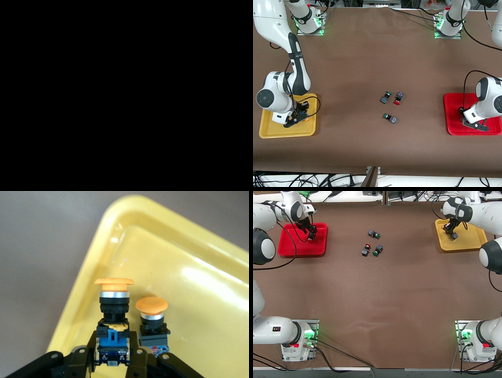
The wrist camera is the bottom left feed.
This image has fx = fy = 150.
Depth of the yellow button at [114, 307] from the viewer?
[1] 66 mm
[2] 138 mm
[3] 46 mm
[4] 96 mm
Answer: [2]
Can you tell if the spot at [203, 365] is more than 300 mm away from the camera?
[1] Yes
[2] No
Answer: [2]
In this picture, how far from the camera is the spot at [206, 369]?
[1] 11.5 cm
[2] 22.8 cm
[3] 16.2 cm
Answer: [2]
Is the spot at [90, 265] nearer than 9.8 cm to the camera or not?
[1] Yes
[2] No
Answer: [2]
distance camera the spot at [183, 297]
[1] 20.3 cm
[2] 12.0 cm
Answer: [1]
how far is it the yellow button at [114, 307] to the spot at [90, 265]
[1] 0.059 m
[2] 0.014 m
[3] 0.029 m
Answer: [1]
